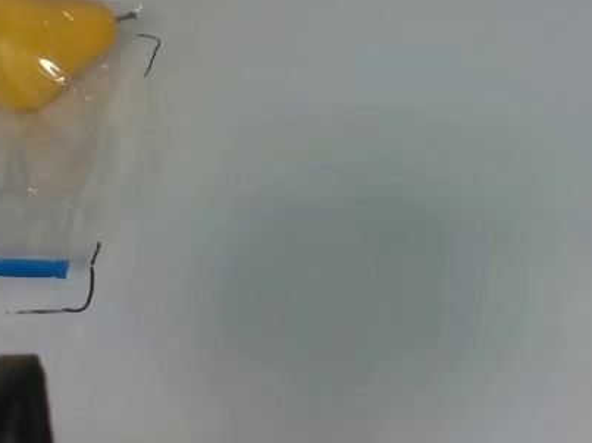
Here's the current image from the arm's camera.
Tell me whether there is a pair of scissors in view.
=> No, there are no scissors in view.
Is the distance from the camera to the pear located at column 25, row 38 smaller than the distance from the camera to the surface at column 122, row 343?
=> No
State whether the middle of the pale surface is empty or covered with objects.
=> The middle of the pale surface is empty.
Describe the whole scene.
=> A pale, mostly bare surface fills the photo, with a clear plastic bag at the left holding a yellow, pear-shaped item with a dark stem. The bag has a bright blue strip along its lower edge, and black corner marks are drawn on the surface beside it. A dark object pokes into the lower-left corner.
